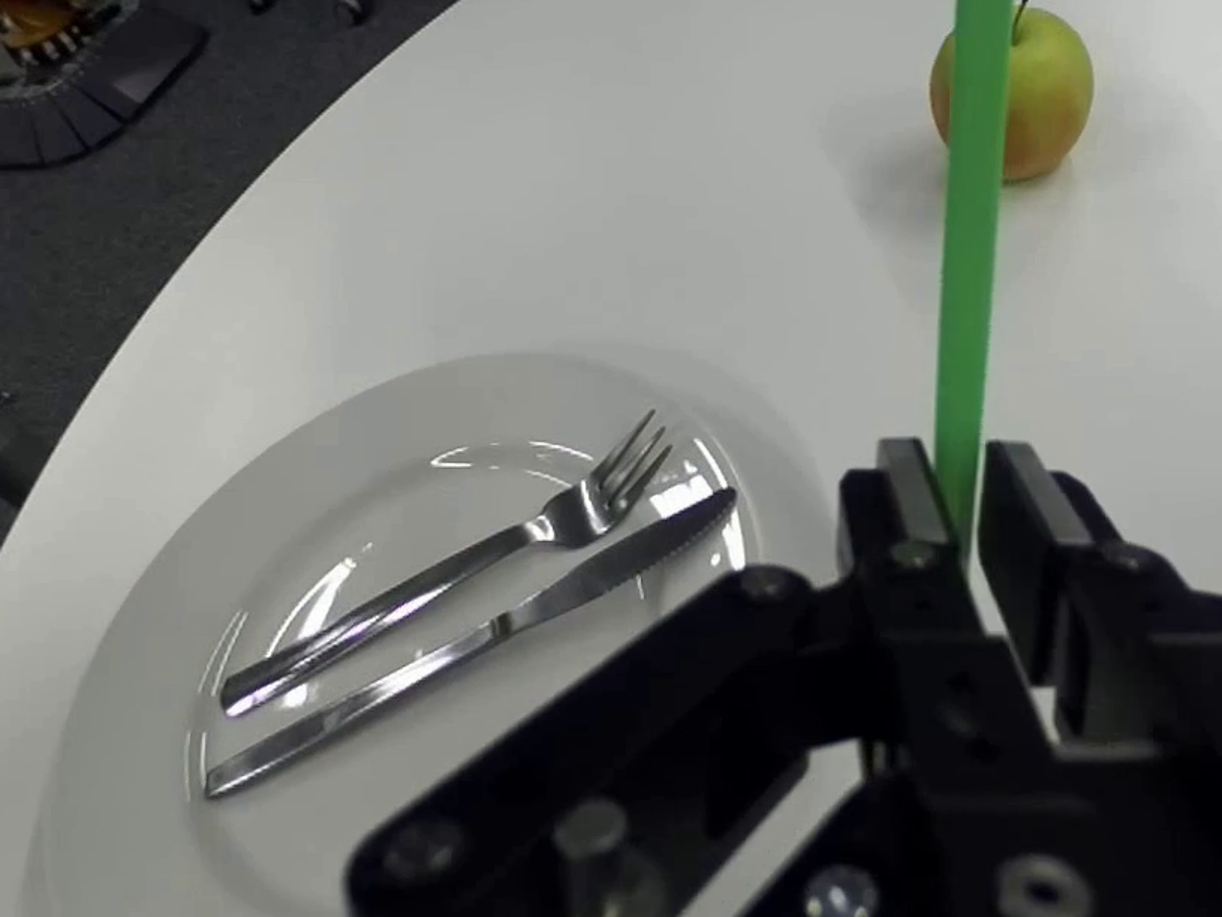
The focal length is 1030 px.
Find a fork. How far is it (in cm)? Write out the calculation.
Pixel: (586, 510)
Edges: (240, 716), (668, 447)
Size in the image = √((668 − 240)² + (716 − 447)²) = 506 px
True size ≈ 17.7 cm
Depth = focal length × true size ÷ size in the image = 1030 × 17.7 ÷ 506 = 36.0 cm
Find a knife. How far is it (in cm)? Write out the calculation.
Pixel: (613, 567)
Edges: (204, 790), (736, 499)
Size in the image = √((736 − 204)² + (790 − 499)²) = 606 px
True size ≈ 20.1 cm
Depth = focal length × true size ÷ size in the image = 1030 × 20.1 ÷ 606 = 34.2 cm
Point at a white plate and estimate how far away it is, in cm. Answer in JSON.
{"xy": [433, 457], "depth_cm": 41.4}
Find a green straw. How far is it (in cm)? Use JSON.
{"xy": [992, 8], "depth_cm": 14.0}
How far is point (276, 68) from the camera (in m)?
2.323
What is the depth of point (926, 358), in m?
0.398
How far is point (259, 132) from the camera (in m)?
2.159
